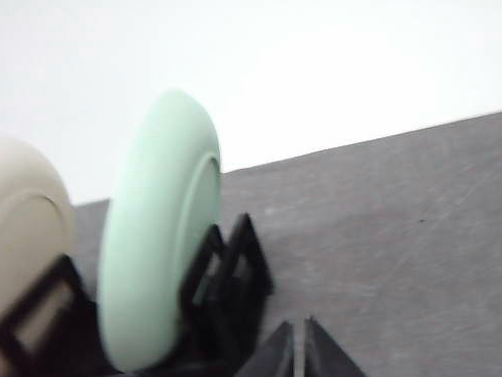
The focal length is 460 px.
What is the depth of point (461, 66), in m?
0.660
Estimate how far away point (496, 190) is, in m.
0.468
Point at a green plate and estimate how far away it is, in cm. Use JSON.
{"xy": [163, 207], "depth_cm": 25.3}
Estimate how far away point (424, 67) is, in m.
0.663
